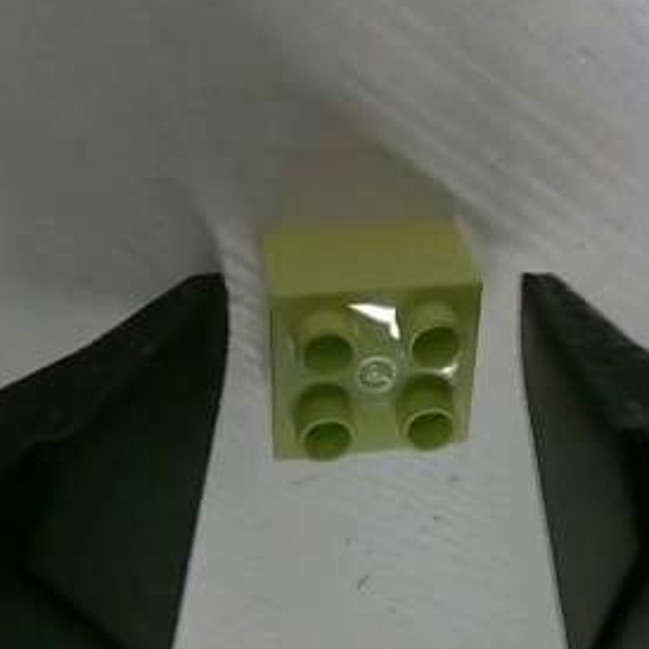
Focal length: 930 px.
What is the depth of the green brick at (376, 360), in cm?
14.6
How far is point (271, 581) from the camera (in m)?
0.18
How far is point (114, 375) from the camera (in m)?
0.10
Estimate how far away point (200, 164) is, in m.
0.14
